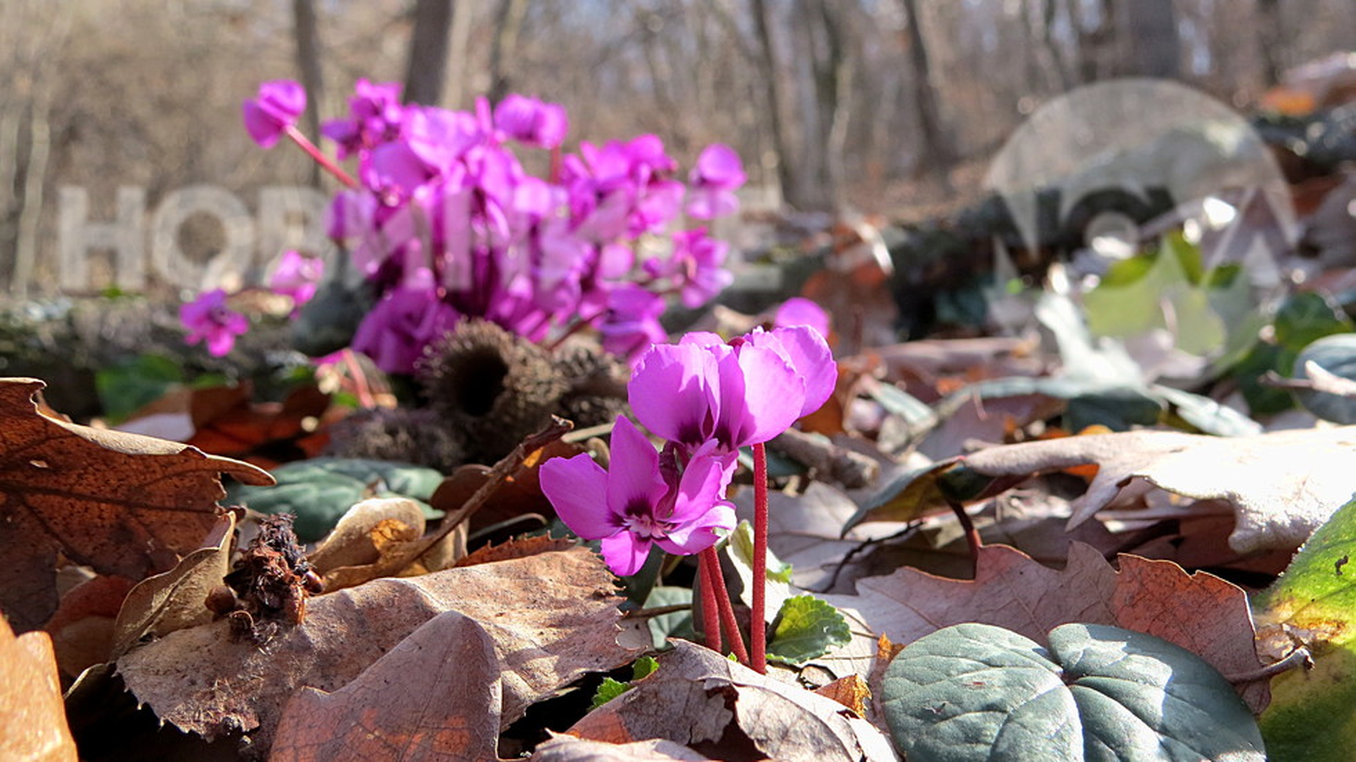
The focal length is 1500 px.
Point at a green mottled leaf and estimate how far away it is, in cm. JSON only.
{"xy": [336, 488], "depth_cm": 34.4}
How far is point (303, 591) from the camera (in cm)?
25.5
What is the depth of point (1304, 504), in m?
0.273
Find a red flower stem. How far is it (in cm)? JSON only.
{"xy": [760, 564], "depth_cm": 24.2}
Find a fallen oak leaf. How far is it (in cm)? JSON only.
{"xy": [371, 623], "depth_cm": 25.8}
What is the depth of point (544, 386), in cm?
37.7
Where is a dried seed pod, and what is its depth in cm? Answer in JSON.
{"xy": [490, 386], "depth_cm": 39.0}
